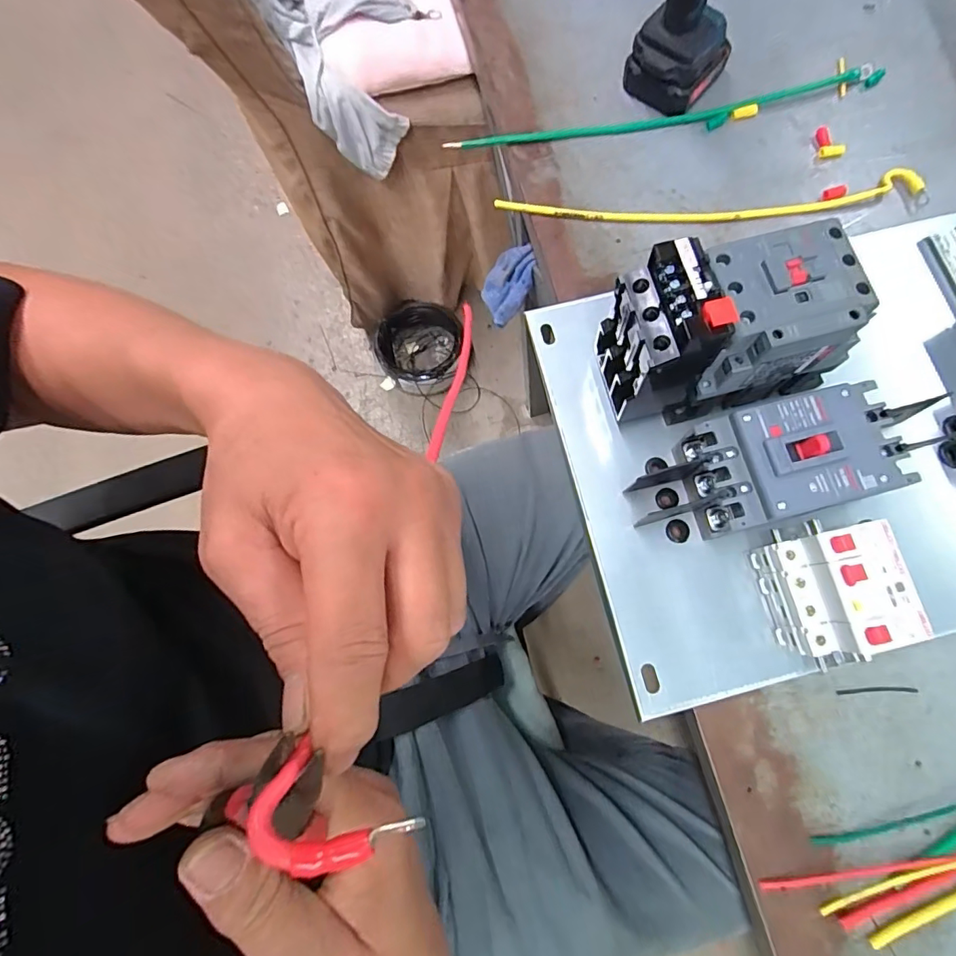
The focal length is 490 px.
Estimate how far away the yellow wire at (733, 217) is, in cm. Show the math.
Opposite edges: (508, 212), (923, 179)
True span ~ 38.4 cm
Apparent span = sqrt((923 - 508)**2 + (212 - 179)**2) = 416 px
Distance from the camera = focal length * true span / apparent span = 490 * 38.4 / 416 = 45.2 cm
